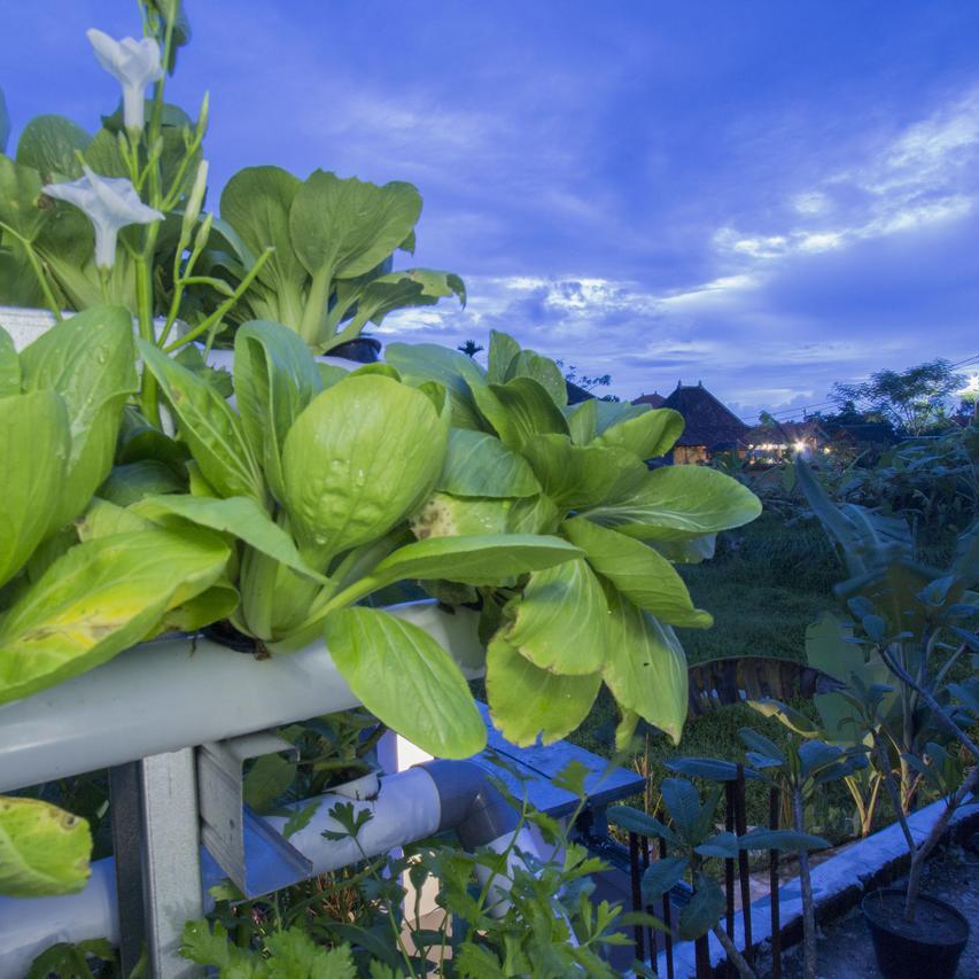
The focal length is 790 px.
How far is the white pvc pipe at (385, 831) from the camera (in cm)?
49.4
